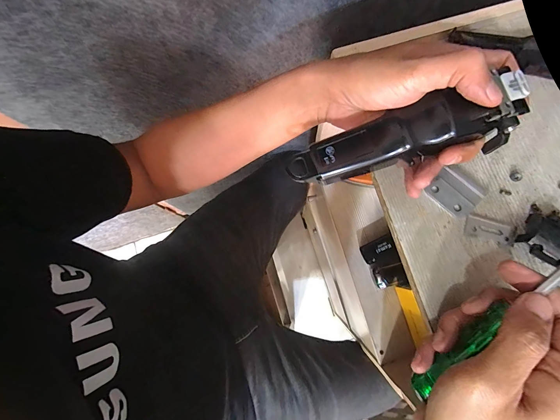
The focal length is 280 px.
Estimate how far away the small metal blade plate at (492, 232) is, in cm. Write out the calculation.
Edge pixels: (465, 223), (514, 236)
True size ~ 4.4 cm
Apparent size = sqrt((514 - 465)**2 + (236 - 223)**2) = 51 px
Distance from the camera = focal length * true size / apparent size = 280 * 4.4 / 51 = 24.2 cm
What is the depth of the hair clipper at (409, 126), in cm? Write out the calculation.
Edge pixels: (288, 172), (530, 93)
True size ~ 19.7 cm
Apparent size = sqrt((530 - 288)**2 + (172 - 93)**2) = 255 px
Distance from the camera = focal length * true size / apparent size = 280 * 19.7 / 255 = 21.6 cm
